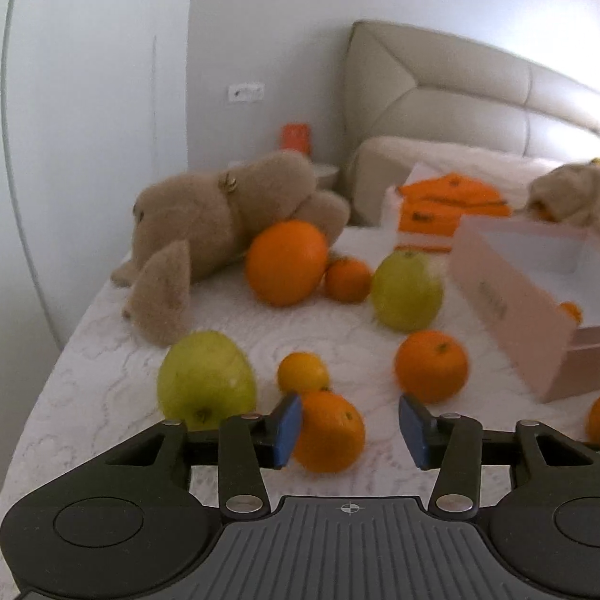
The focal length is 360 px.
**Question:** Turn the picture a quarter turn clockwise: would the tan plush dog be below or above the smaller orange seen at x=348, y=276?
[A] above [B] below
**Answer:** A

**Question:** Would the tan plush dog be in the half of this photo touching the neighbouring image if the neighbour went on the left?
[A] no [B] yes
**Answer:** B

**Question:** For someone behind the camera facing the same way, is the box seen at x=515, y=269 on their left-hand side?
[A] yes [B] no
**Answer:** B

